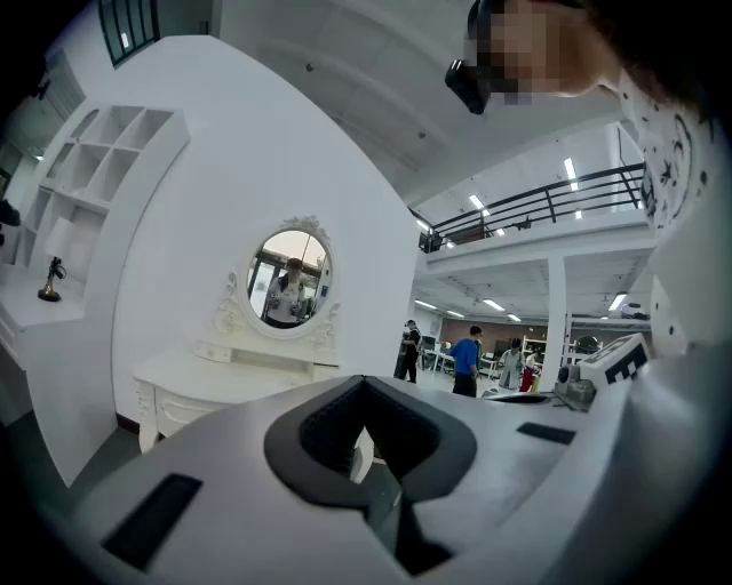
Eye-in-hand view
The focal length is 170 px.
Looking at this photo, is the point at (x=372, y=209) farther from the camera than the table located at (x=217, y=384)? Answer yes or no.
yes
Give the depth of the point at (x=447, y=211) relative to the camera. No need to be exact. Reply in plain English.
Roughly 531 cm from the viewpoint.
Work out how far the point at (x=403, y=184) is from the camera's viewpoint. No need to be exact. Reply in plain English.
I'd say 466 cm.
Estimate how far the point at (x=447, y=211) lies from the point at (x=313, y=174) in the physical scene. No need to be exact. Reply in plain English.
Straight line: 573 cm.
Depth reading at the point at (x=313, y=174)? No need to be exact. Reply in plain English.
It's roughly 97 cm from the lens.
